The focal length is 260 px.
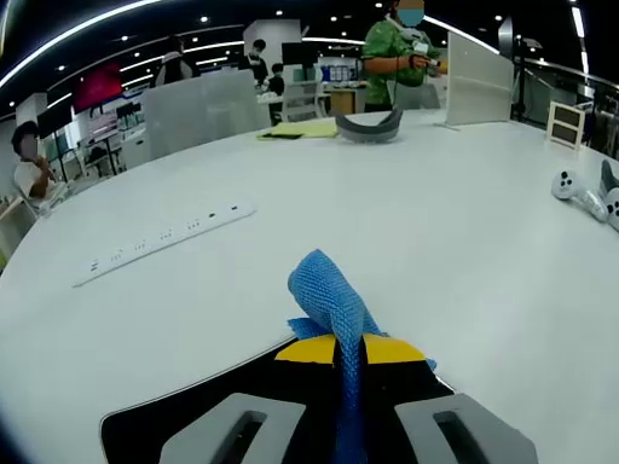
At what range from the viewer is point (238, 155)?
23.31 inches

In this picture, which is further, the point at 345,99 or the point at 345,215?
the point at 345,99

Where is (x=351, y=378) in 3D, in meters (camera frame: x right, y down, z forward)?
(0.014, 0.057, 0.087)

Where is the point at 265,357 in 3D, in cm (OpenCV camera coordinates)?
(-3.1, 8.2, 15.3)

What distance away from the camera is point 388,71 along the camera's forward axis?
1.08m

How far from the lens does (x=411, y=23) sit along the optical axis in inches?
37.30

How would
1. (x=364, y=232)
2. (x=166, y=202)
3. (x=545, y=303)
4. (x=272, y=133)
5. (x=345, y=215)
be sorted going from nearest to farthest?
1. (x=545, y=303)
2. (x=364, y=232)
3. (x=345, y=215)
4. (x=166, y=202)
5. (x=272, y=133)

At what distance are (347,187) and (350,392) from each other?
31.4 cm

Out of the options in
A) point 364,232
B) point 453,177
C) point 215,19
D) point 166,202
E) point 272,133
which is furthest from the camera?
point 215,19

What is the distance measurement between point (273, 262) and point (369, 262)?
0.09m

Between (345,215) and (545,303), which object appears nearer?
(545,303)

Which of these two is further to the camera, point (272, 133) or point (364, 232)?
point (272, 133)

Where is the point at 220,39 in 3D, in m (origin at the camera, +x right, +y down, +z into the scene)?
(-2.226, -4.329, 4.396)

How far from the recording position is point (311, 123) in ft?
2.68

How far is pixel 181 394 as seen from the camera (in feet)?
0.42

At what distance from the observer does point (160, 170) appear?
1.959 ft

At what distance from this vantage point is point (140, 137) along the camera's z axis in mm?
2001

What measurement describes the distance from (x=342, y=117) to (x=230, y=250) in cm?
45.2

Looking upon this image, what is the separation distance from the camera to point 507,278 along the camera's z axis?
0.589ft

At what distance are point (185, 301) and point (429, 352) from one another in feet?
0.67

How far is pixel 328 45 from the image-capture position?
4.84 m

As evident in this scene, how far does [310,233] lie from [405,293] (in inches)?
4.90

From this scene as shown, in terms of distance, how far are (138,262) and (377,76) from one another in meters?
1.39
